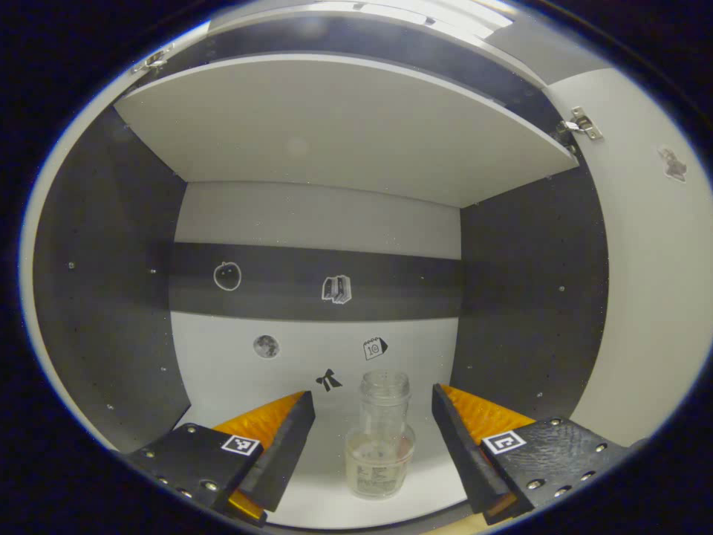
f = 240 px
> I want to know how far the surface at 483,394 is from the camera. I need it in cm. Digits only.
30.6
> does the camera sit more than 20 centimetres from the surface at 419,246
yep
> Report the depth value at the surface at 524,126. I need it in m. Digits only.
0.153
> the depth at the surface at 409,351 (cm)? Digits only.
37.7
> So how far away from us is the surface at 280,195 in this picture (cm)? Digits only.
34.5
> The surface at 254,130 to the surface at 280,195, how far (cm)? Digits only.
14.6
